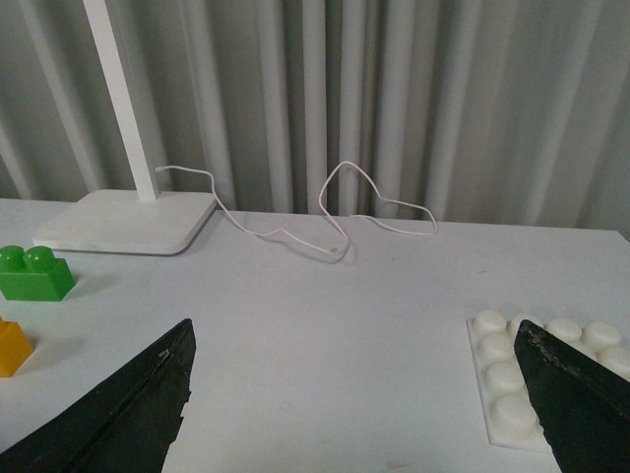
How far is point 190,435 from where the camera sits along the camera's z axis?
0.944 feet

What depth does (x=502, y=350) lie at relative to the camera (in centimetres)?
33.0

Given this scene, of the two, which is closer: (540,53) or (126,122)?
(540,53)

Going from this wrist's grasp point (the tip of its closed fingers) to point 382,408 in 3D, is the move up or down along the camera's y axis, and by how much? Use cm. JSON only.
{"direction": "down", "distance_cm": 11.0}

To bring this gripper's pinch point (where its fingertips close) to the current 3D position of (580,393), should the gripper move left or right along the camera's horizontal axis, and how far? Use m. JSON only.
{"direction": "right", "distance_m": 0.045}

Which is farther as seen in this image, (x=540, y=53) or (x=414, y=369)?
(x=540, y=53)

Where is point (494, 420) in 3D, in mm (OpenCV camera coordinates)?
(136, 136, 294)

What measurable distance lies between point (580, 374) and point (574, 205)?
1.974 ft

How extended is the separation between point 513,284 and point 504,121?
236 millimetres

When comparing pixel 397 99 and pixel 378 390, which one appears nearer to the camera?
pixel 378 390

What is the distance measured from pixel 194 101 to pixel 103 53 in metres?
0.135

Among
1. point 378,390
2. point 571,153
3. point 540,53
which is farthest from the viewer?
point 571,153

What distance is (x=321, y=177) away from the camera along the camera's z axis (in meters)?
0.580

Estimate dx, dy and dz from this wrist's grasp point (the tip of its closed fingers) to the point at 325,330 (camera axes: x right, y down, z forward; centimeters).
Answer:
(0.2, 6.5, 28.4)

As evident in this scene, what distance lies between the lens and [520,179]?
57.0 centimetres

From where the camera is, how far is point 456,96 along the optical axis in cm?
50.4

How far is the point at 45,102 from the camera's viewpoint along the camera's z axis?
0.631 metres

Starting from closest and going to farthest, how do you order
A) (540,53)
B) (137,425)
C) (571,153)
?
(137,425) < (540,53) < (571,153)

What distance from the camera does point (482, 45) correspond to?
481 mm

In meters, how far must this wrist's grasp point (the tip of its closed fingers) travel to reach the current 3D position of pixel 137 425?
0.051

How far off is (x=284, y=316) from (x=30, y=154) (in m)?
0.604

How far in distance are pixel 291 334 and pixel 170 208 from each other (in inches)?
12.49

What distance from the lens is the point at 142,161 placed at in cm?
57.3

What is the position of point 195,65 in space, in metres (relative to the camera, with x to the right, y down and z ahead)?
(-0.168, -0.246, 0.546)

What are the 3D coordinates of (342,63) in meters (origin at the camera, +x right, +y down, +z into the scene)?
(0.034, -0.228, 0.501)

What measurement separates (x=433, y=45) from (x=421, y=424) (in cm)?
44.5

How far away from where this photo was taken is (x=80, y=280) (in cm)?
46.1
